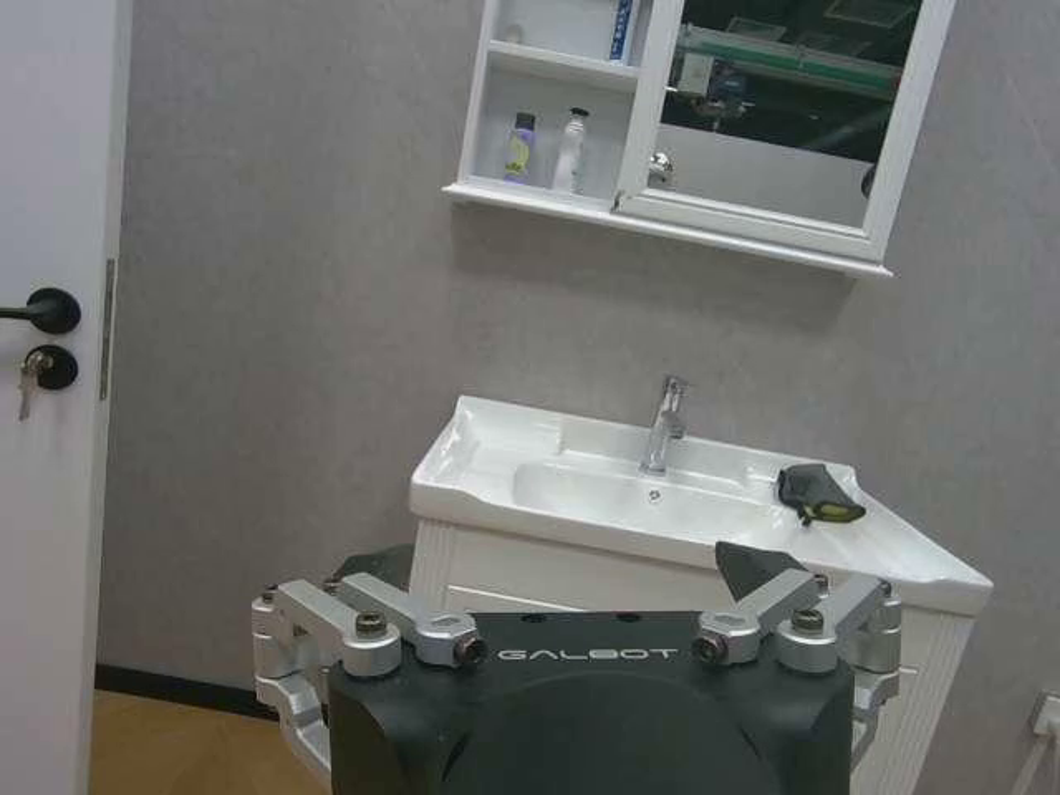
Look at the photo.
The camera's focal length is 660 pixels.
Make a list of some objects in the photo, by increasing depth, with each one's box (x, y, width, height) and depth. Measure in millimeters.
- white door: [0, 0, 131, 795], 690 mm
- black door handle: [0, 288, 81, 47], 720 mm
- silver key: [18, 351, 35, 71], 731 mm
- white vanity cabinet: [411, 398, 581, 397], 857 mm
- white vanity cabinet: [446, 0, 508, 277], 1122 mm
- white bathroom sink: [411, 398, 581, 216], 1129 mm
- purple bottle: [504, 113, 31, 71], 1134 mm
- white door: [616, 0, 340, 270], 1139 mm
- white bottle: [552, 108, 38, 86], 1150 mm
- silver faucet: [639, 376, 50, 99], 1214 mm

